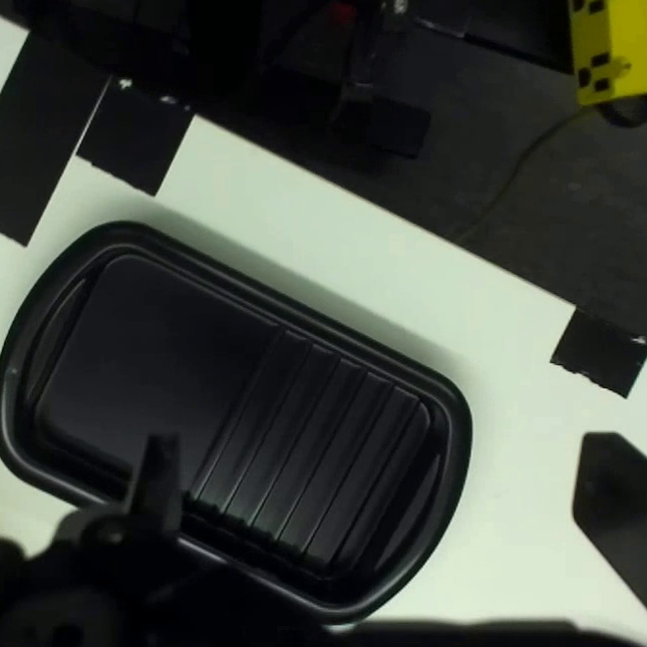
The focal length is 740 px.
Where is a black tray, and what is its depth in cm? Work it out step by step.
Pixel: (148, 331)
Edge pixels: (15, 318), (443, 532)
Apparent size = √((443 − 15)² + (532 − 318)²) = 479 px
Physical size ≈ 25.7 cm
Distance = focal length × physical size / apparent size = 740 × 25.7 / 479 = 39.7 cm
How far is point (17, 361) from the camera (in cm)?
38.8
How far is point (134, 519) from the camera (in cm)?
12.1
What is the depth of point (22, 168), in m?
0.406
